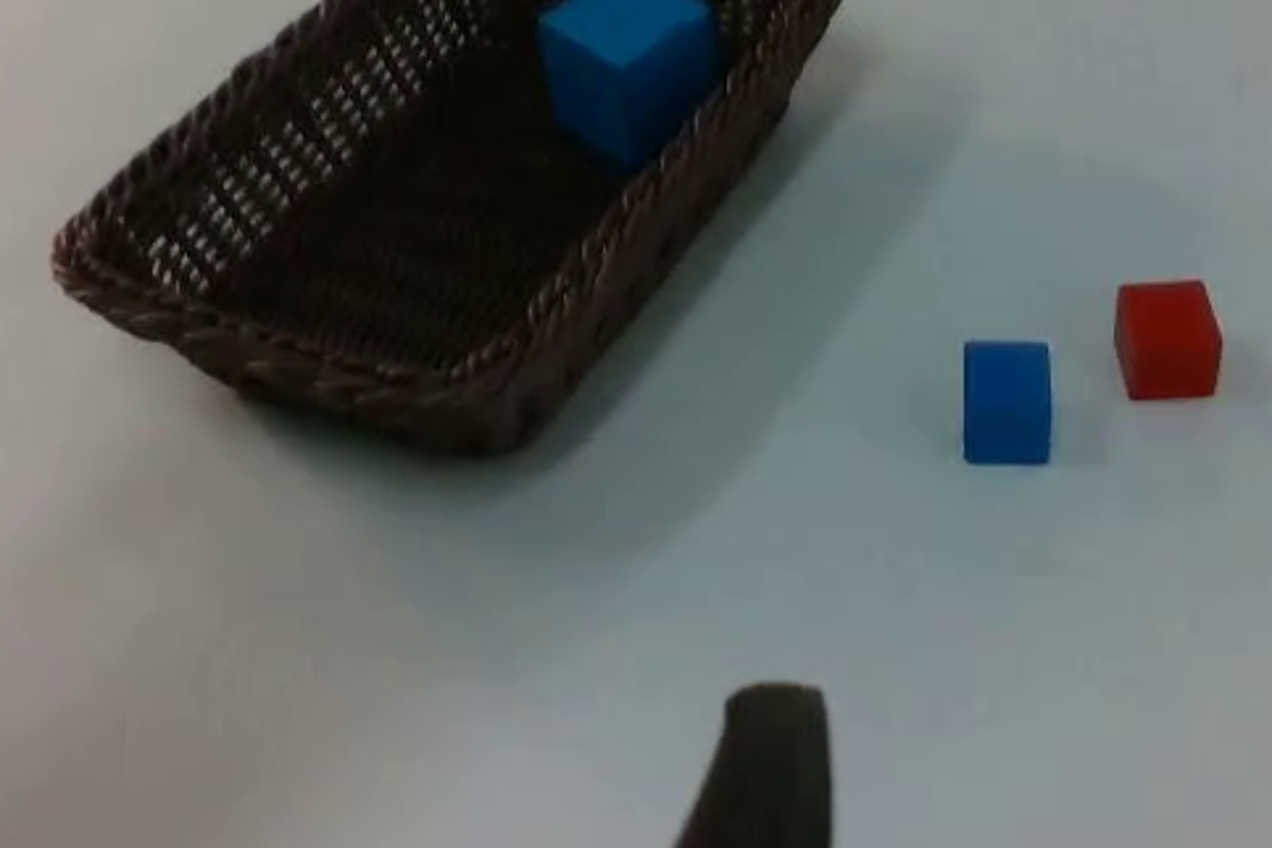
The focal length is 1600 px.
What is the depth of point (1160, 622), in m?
0.488
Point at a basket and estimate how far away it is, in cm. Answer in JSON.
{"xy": [367, 235], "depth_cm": 63.0}
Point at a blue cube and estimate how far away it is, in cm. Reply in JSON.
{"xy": [630, 51], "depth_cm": 60.5}
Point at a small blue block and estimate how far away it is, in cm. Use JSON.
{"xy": [1004, 375], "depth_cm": 52.7}
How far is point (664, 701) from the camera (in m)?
0.482
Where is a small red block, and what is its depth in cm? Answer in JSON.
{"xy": [1170, 343], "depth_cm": 53.5}
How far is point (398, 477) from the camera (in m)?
0.555
